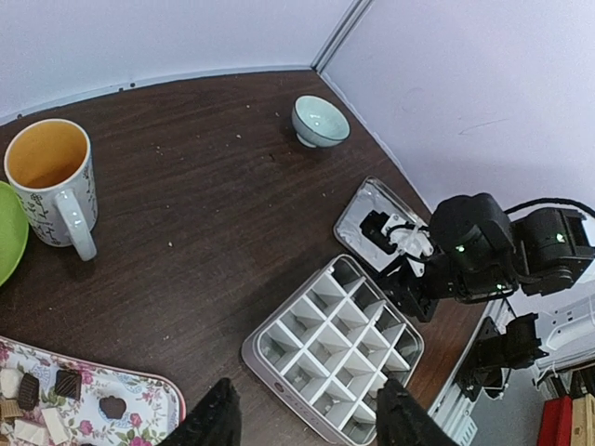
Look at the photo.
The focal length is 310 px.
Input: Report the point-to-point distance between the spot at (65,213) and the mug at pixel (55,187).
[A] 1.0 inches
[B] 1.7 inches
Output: A
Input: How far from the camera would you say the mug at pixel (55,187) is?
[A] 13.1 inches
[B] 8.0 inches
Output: B
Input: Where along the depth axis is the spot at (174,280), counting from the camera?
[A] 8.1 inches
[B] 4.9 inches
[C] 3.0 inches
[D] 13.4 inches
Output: D
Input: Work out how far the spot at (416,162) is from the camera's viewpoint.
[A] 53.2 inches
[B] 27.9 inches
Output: B
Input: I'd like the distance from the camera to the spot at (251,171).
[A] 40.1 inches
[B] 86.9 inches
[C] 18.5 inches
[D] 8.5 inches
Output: C
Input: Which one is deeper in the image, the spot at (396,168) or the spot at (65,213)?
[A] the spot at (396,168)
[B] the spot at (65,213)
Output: A
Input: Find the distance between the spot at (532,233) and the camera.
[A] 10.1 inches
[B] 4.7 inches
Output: A
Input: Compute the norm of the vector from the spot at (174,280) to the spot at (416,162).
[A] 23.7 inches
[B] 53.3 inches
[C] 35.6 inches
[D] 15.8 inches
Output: A
